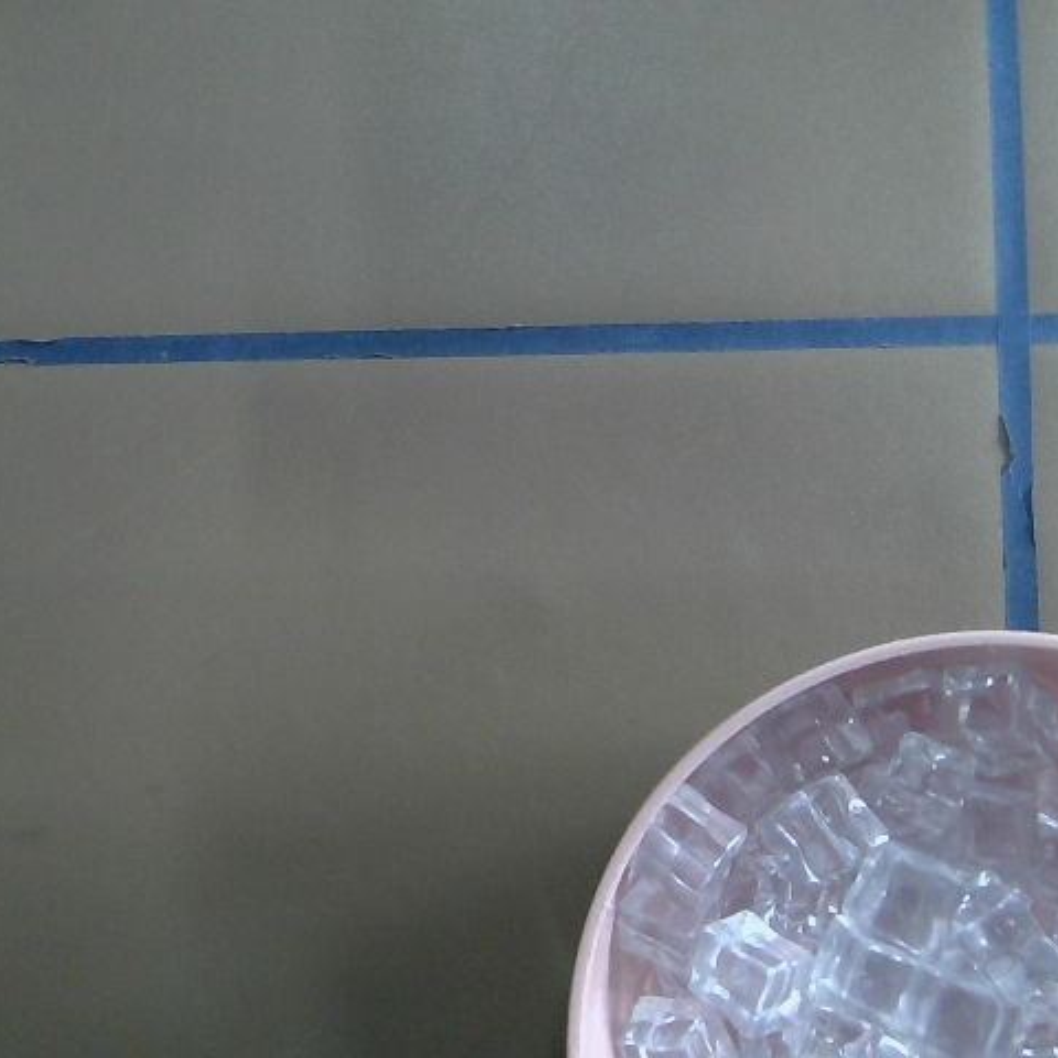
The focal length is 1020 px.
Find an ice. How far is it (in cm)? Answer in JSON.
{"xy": [746, 970], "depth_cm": 27.6}
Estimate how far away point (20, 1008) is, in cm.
35.5
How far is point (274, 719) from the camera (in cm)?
35.4
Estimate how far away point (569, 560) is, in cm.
34.7
